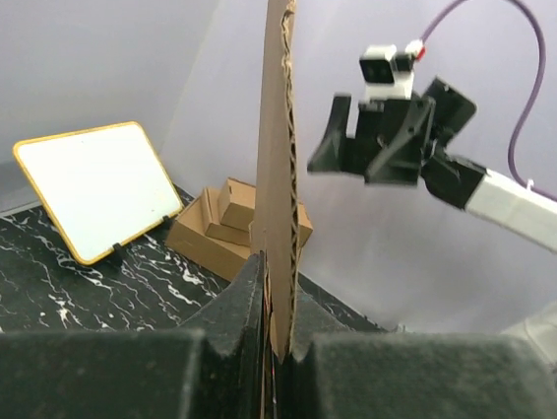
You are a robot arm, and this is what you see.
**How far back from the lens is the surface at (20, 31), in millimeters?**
528

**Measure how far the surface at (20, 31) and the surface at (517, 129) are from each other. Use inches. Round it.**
32

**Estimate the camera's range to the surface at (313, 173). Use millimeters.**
460

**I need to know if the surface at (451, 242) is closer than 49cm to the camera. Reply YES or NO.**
NO

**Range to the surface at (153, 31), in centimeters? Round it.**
75

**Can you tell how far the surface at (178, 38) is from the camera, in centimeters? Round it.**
83

